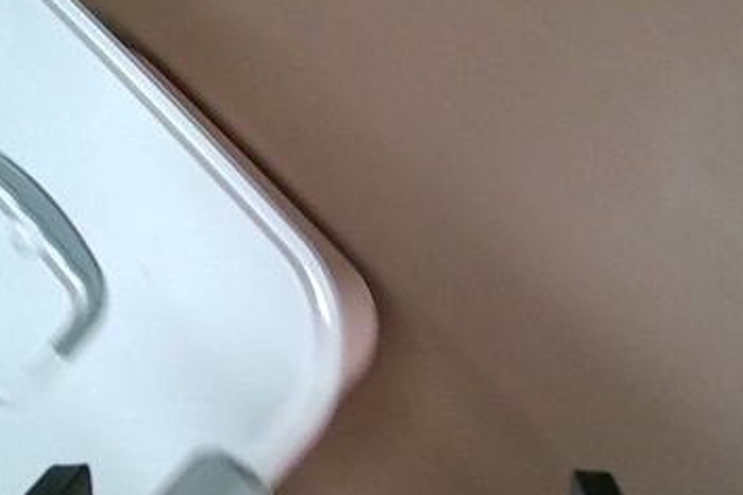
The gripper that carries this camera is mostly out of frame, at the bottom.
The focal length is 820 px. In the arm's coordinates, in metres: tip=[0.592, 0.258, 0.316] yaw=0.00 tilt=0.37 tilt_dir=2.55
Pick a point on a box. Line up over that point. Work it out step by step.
Box: pixel (32, 273)
Where the gripper would land: (539, 339)
Offset right in the image ~ -0.216 m
Offset up in the image ~ 0.043 m
Image right, in the arm's axes = (cos(yaw), sin(yaw)) = (cos(0.00), sin(0.00)) = (1.000, 0.000)
Image up, in the arm's axes = (-sin(yaw), cos(yaw)) = (0.000, 1.000)
Move = offset right * image right + offset up * image up = -0.216 * (1.000, 0.000) + 0.043 * (0.000, 1.000) = (-0.216, 0.043) m
New position = tip + move = (0.592, 0.258) + (-0.216, 0.043) = (0.376, 0.301) m
Length of the move = sqrt((-0.216)**2 + 0.043**2) = 0.220 m
Lined up to begin with (within 0.02 m)? 0.220 >= 0.02, so no
